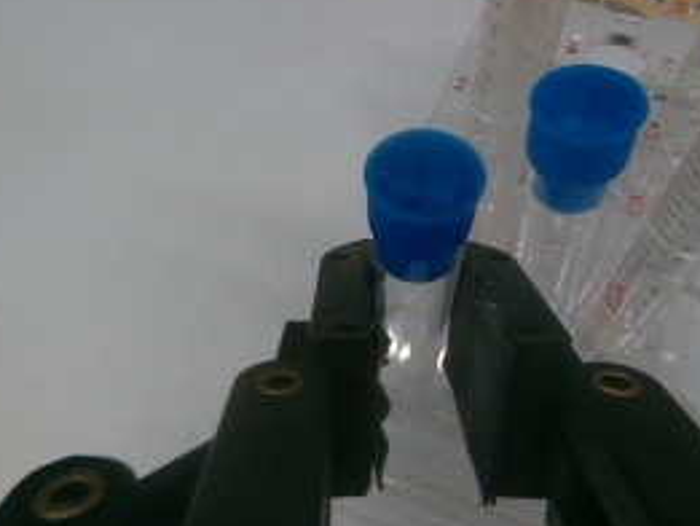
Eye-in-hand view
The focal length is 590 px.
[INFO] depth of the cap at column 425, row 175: 7.0 centimetres
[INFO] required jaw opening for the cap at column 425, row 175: 1.3 centimetres
